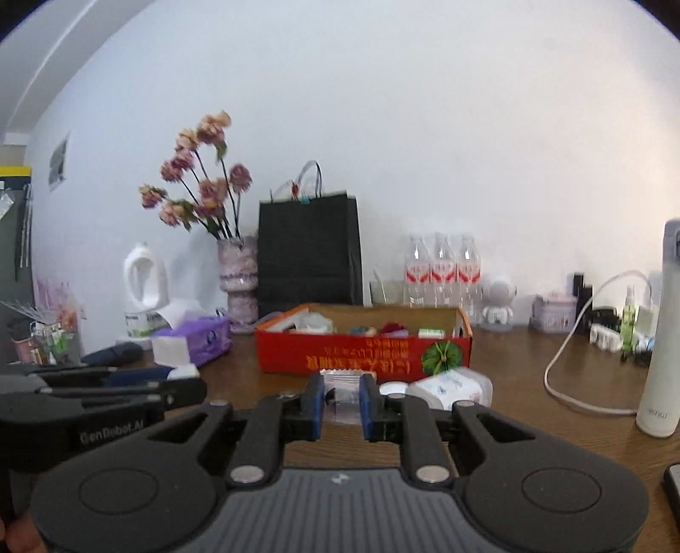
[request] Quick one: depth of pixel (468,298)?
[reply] 70.9 centimeters.
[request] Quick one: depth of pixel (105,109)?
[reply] 110.5 centimeters.
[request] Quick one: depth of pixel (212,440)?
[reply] 6.9 centimeters.
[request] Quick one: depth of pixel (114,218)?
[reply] 115.4 centimeters.
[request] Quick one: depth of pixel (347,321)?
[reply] 67.9 centimeters.
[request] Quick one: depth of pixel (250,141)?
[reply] 86.8 centimeters.
